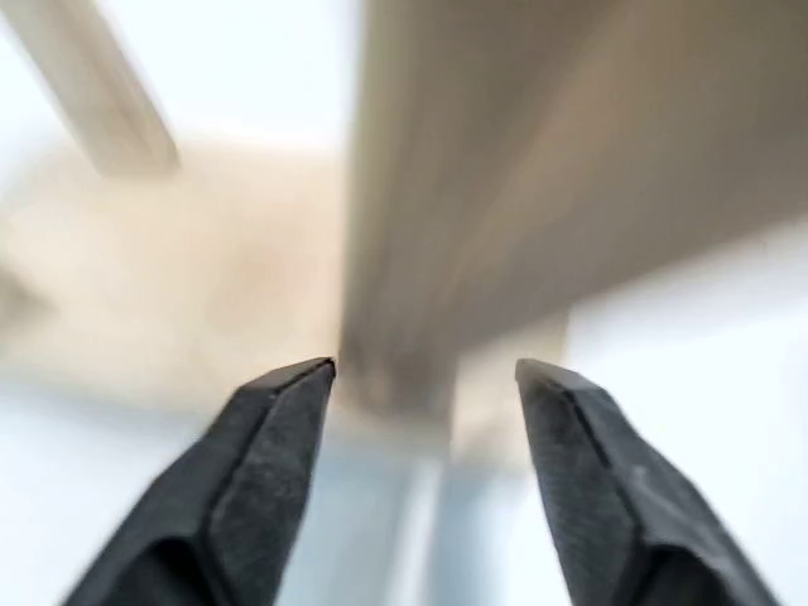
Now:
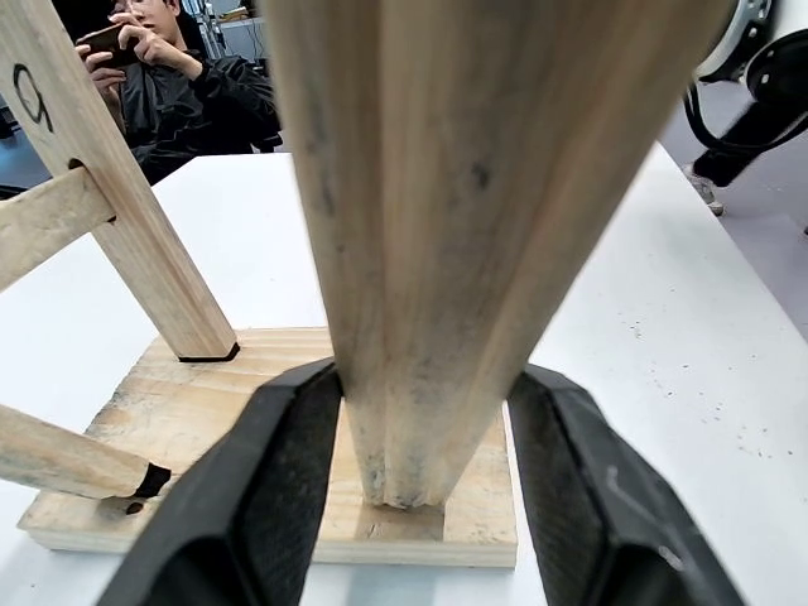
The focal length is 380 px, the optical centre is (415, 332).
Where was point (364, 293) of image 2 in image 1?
moved
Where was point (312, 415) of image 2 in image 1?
on the gripper
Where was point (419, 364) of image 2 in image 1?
moved
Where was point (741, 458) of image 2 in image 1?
out of view
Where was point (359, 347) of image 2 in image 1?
moved
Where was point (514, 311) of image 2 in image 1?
moved
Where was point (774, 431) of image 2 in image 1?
out of view
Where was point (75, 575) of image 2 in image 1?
out of view
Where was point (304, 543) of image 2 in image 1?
on the gripper
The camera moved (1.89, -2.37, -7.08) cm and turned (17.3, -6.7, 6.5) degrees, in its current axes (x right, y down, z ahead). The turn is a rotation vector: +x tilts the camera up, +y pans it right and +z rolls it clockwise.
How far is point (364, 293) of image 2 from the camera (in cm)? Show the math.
Match in image 1: it moved, so can't triangulate
Depth by eye ~ 6.4 cm
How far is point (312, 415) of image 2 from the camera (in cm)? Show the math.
Match in image 1: it moves with the camera, so can't triangulate
Depth by eye ~ 7.5 cm
